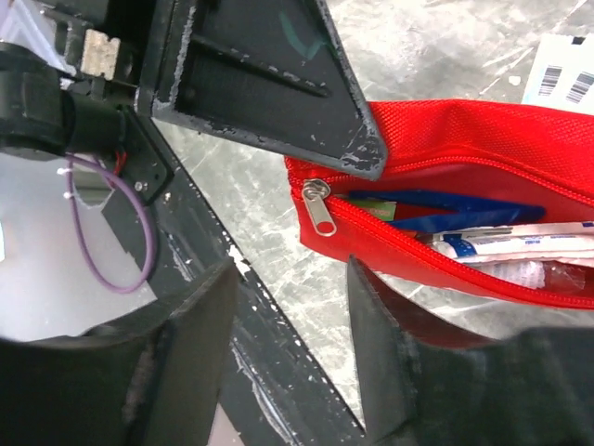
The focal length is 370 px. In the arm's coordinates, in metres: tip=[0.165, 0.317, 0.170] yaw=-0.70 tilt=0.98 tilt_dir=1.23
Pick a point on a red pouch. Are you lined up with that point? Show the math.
Red pouch: at (522, 153)
Spot straight below the gripper: (391, 246)
Gap right in the image ≈ 0.083 m
Gap up in the image ≈ 0.041 m
Image right, in the arm's axes = (cos(yaw), sin(yaw)) = (cos(-0.70), sin(-0.70)) = (0.765, -0.644)
Image up, in the arm's axes = (-sin(yaw), cos(yaw)) = (0.644, 0.765)
Move = gap right × image right + gap up × image up = 0.083 × (0.765, -0.644) + 0.041 × (0.644, 0.765) = (0.090, -0.022) m
Goal = tip + move = (0.165, 0.317) + (0.090, -0.022) = (0.255, 0.295) m
Length of the move = √(0.090² + (-0.022)²) = 0.093 m
Lined up (within 0.02 m)? 0.093 ≥ 0.02, so no
